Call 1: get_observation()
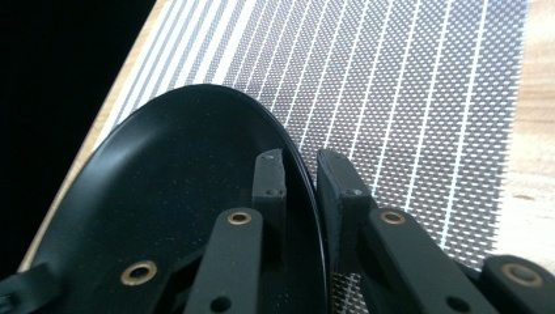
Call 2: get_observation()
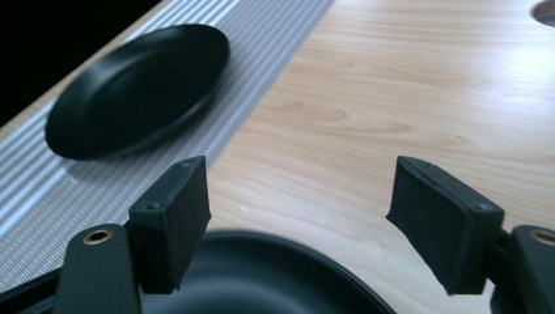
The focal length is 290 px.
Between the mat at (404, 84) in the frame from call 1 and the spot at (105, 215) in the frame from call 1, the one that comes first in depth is the mat at (404, 84) in the frame from call 1.
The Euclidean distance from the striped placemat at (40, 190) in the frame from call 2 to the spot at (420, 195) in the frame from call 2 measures 0.336 m.
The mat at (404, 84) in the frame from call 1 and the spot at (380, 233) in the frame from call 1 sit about 0.077 m from each other.
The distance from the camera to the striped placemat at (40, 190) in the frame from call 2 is 0.276 m.
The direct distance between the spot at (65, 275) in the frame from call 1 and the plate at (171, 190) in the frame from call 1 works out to 0.093 m.
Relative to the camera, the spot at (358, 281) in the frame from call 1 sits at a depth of 0.088 m.
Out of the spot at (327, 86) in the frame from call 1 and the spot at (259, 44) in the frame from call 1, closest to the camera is the spot at (327, 86) in the frame from call 1.
